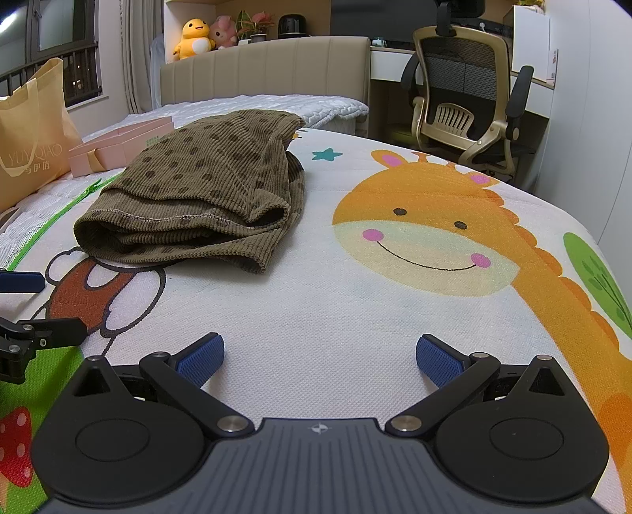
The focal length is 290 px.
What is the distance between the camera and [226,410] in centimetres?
6.1

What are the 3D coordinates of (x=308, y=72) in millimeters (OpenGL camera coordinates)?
(-57, 959, -1205)

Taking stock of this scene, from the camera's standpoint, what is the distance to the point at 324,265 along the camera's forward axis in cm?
20.6

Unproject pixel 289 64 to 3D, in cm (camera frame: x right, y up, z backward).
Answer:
(-15.6, 102.4, -121.4)

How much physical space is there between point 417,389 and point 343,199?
0.203m

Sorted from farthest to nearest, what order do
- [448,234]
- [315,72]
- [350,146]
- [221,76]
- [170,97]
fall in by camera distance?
[170,97] > [221,76] > [315,72] > [350,146] > [448,234]

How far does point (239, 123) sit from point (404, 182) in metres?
0.193

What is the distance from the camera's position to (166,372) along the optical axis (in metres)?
0.072

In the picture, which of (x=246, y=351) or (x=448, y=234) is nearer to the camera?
(x=246, y=351)

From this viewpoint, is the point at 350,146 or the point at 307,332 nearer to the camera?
the point at 307,332

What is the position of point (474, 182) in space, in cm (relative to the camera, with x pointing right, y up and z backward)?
(19.6, 11.2, -32.9)

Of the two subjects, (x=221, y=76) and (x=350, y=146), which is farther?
(x=221, y=76)

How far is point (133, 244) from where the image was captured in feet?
0.686

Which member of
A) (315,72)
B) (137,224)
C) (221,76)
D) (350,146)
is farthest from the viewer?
(221,76)

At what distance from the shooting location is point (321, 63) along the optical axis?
116.1 cm

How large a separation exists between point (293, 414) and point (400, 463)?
0.087m

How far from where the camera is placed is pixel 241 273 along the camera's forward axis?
0.197 m

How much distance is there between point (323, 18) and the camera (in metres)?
1.395

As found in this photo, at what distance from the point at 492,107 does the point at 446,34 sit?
1.075ft

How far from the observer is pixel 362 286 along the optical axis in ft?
0.620

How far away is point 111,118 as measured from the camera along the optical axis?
1876 mm

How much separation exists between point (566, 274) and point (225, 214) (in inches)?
11.49

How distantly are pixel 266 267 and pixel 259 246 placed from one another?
0.015 meters
